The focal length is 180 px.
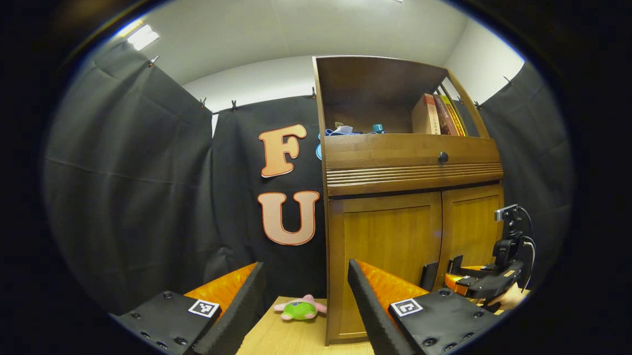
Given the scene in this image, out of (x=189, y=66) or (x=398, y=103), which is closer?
(x=398, y=103)

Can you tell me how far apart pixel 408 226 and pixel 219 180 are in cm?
97.2

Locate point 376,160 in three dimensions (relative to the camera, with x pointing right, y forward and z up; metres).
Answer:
(0.135, 0.375, 0.042)

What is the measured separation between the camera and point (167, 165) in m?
0.607

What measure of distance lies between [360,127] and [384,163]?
0.513 metres

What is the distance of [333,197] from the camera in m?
0.379

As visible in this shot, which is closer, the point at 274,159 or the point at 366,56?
the point at 366,56

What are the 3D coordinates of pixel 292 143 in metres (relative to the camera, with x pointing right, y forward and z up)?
(-0.129, 0.985, 0.219)

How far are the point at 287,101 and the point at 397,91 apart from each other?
0.722 metres

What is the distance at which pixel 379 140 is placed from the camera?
387 mm

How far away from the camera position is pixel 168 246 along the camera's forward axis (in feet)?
1.629

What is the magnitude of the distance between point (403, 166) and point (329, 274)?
1.073ft

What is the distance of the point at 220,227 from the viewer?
0.846 m

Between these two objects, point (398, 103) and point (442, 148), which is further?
point (398, 103)

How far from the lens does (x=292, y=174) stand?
0.944 metres

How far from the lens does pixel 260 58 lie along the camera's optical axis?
1.580 meters

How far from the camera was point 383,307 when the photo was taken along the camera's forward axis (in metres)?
0.067
